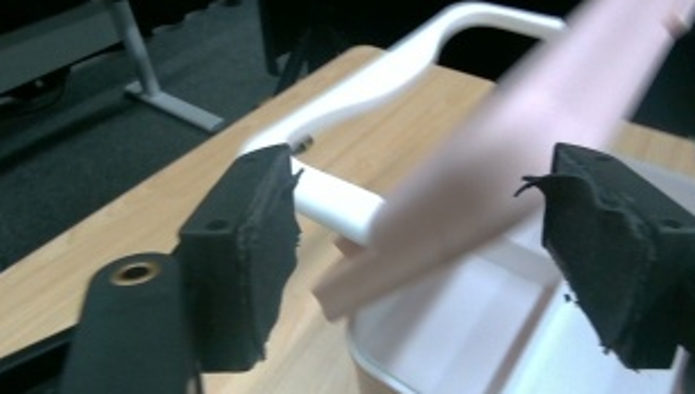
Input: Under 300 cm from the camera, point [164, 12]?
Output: yes
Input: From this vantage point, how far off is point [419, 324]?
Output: ~26.8 cm
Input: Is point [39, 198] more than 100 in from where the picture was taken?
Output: no
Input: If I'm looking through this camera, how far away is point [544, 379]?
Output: ~23.3 cm
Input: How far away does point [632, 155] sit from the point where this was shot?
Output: ~50.5 cm
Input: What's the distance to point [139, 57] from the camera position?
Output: ~176.4 cm
